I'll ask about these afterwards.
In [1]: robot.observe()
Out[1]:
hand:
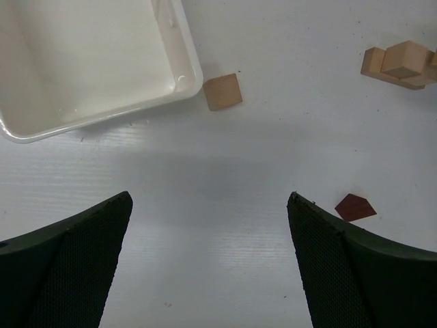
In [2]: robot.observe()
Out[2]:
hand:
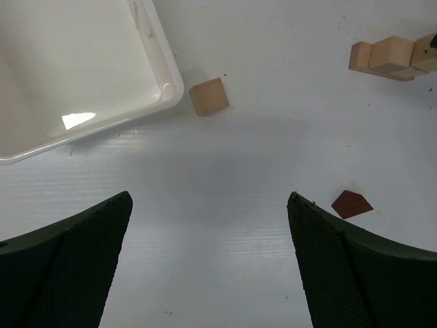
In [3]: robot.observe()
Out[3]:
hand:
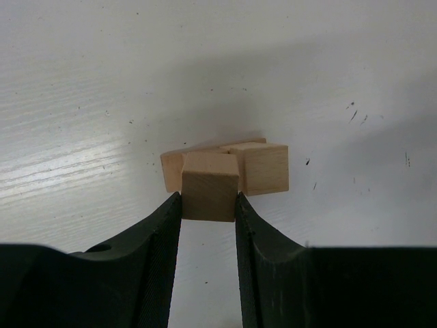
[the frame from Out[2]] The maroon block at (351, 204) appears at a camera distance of 34 centimetres.
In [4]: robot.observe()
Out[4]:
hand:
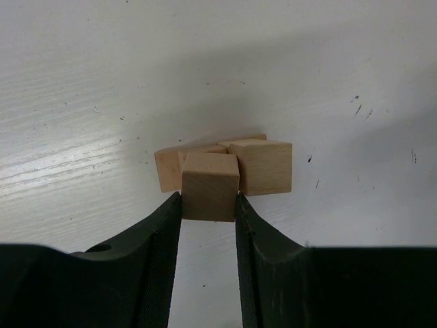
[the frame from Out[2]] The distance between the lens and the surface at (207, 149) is 30 centimetres.
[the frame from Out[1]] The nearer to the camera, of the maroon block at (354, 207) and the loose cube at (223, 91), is the loose cube.
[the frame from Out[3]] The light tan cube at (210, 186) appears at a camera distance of 14 centimetres.
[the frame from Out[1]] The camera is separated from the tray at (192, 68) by 20 centimetres.
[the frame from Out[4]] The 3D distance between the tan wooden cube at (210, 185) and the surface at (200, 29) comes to 13 centimetres.
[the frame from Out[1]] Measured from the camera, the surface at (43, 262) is 8 centimetres away.
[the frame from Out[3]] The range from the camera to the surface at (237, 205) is 13 centimetres.
